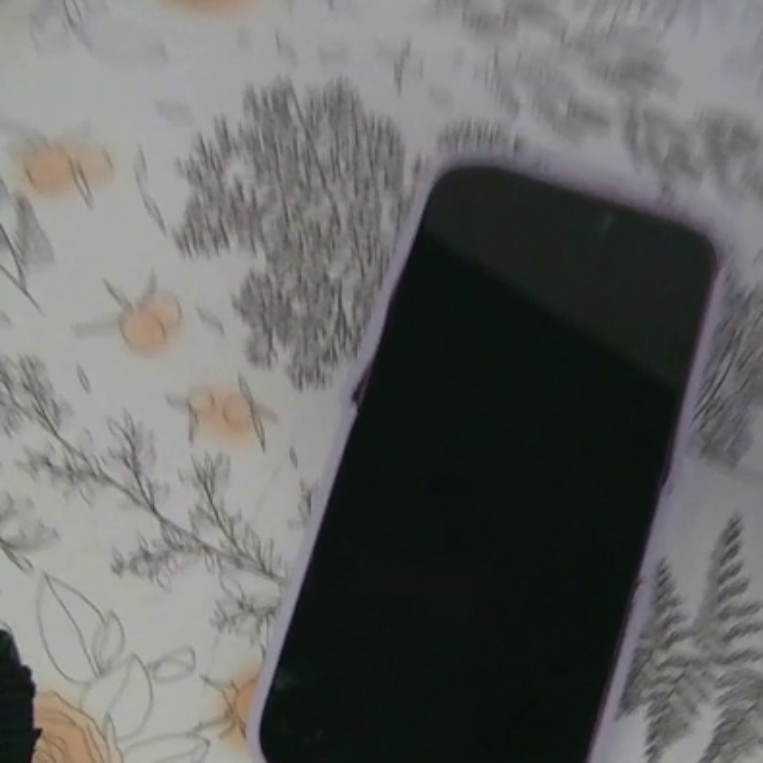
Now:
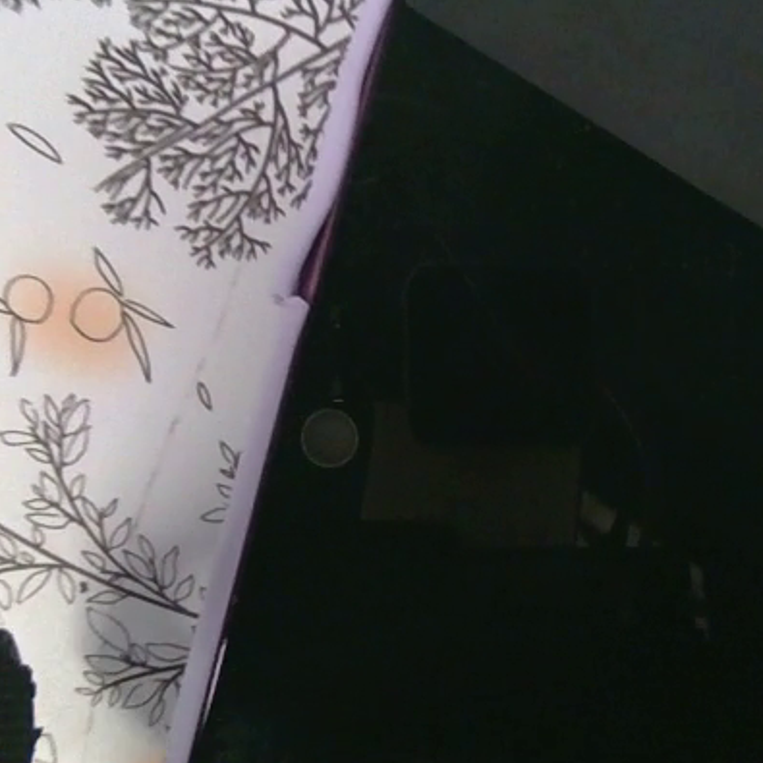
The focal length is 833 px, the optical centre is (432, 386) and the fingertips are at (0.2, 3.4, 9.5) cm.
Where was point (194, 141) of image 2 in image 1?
[296, 322]
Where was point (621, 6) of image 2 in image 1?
[515, 271]
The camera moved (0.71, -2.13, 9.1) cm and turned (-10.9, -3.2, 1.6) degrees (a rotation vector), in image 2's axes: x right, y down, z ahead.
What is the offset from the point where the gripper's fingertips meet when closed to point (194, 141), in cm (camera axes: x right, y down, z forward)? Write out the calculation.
Match in image 1: (296, 322)
Lens distortion: small
Without the rotation = (296, 322) rotated by (10.9, 3.2, -1.6) degrees = (336, 163)
Parallax in x = 336 − 194 = 142 px
Pixels from centre = 336 − 432 = -96 px
Depth = (focal length × move right − pixels from centre × move ahead) / parallax = (833 × 0.71 − (-96) × 9.1) / 142 = (591.43 − (-873.6)) / 142 = 1465.03 / 142 = 10.3 cm
Right of the camera = (x − centre x) × depth / focal length = (194 − 432) × 10.3 / 833 = -2.9 cm
Down from the camera = (y − centre y) × depth / focal length = (141 − 386) × 10.3 / 833 = -3.0 cm
From the fingertips = (right, down, depth) − fingertips = (-2.9, -3.0, 10.3) − (0.2, 3.4, 9.5) = (-3.1, -6.4, 0.8) cm
Would closing now pinch that exact spot? no
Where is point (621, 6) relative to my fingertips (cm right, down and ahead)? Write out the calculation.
Match in image 1: (515, 271)
Lens distortion: small
Without the rotation = (515, 271) rotated by (10.9, 3.2, -1.6) degrees = (562, 98)
Parallax in y = 98 − 6 = 92 px
Pixels from centre = 98 − 386 = -288 px
Depth = (focal length × move down − pixels from centre × move ahead) / parallax = (833 × (-2.13) − (-288) × 9.1) / 92 = (-1774.29 − (-2620.8)) / 92 = 846.51 / 92 = 9.2 cm
Right of the camera = (x − centre x) × depth / focal length = (621 − 432) × 9.2 / 833 = 2.1 cm
Down from the camera = (y − centre y) × depth / focal length = (6 − 386) × 9.2 / 833 = -4.2 cm
From the fingertips = (right, down, depth) − fingertips = (2.1, -4.2, 9.2) − (0.2, 3.4, 9.5) = (1.9, -7.6, -0.3) cm
Would closing now pinch that exact spot? no
